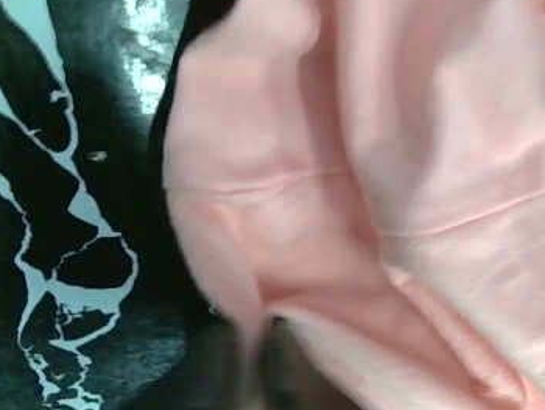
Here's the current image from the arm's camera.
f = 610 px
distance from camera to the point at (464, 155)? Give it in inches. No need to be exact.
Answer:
approximately 5 inches
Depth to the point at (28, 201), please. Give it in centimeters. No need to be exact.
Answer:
approximately 13 centimeters
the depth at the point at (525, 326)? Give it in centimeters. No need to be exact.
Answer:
approximately 15 centimeters
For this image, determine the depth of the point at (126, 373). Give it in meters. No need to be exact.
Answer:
approximately 0.15 meters
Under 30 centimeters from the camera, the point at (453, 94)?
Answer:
yep
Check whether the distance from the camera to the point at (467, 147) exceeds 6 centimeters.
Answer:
yep
